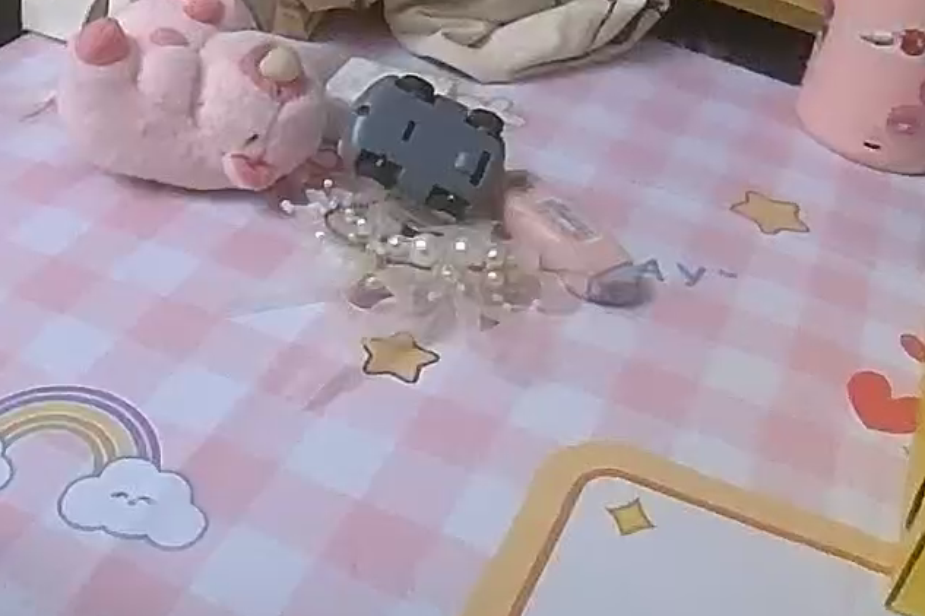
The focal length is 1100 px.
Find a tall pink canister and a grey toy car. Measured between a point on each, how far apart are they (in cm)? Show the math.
Tall pink canister: at (918, 3), depth: about 46.6 cm
Grey toy car: at (424, 149), depth: about 38.9 cm
Difference in the image plane: about 24.5 cm
Depth difference = 46.6 - 38.9 = 7.7 cm
Straight-line distance = sqrt(difference in the image plane^2 + depth difference^2) = sqrt(24.5^2 + 7.7^2) = 25.7 cm
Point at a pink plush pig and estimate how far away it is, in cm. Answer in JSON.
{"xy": [190, 108], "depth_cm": 38.3}
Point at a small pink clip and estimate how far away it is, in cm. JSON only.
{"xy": [567, 229], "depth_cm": 40.3}
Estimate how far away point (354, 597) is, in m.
0.290
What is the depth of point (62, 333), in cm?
34.7
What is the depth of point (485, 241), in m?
0.382
